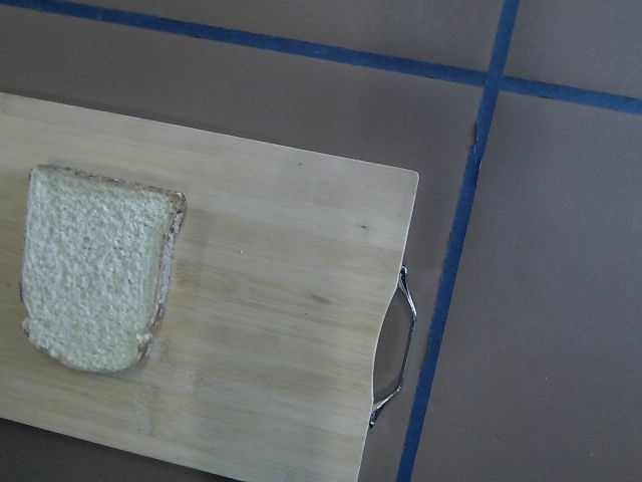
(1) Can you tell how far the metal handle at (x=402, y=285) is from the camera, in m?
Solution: Close to 0.330 m.
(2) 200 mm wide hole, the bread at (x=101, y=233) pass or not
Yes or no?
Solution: yes
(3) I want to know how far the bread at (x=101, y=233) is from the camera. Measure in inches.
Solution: Roughly 12.8 in.
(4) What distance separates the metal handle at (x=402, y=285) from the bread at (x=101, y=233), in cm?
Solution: Just about 21.6 cm.
